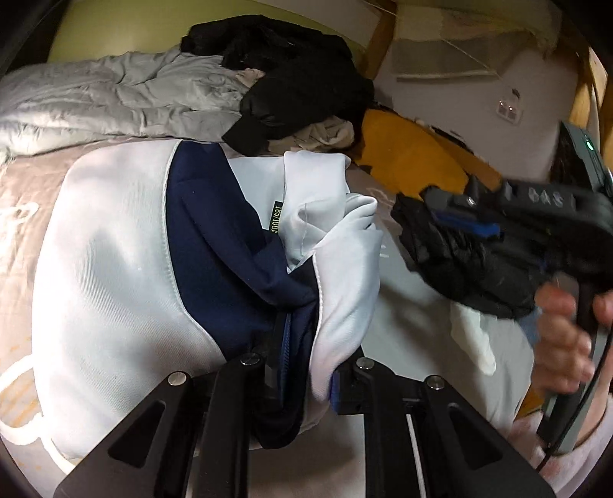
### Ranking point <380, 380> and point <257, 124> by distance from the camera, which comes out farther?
point <257, 124>

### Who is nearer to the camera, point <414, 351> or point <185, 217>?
point <185, 217>

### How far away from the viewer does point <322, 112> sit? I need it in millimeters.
approx. 581 mm

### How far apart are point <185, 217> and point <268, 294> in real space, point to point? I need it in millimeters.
approx. 58 mm

